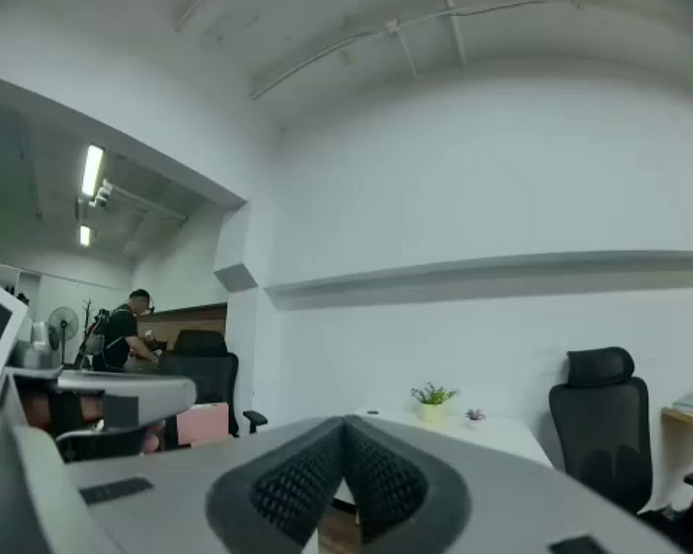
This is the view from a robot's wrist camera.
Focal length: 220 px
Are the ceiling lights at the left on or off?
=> The ceiling lights are on.
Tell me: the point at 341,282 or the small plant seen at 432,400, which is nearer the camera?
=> It looks like the small plant seen at 432,400 is nearer.
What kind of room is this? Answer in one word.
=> Office
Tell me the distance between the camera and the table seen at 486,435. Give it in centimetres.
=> 62 cm or so.
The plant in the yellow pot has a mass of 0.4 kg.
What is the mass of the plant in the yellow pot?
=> Its mass is 0.4 kg.
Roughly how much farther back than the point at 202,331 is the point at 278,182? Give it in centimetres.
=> Around 51 cm, I think.
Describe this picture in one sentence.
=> A wide-angle view from a gripper shows a white-walled room with black mesh chairs, potted plants on a white surface, and a person standing in the background on the left.
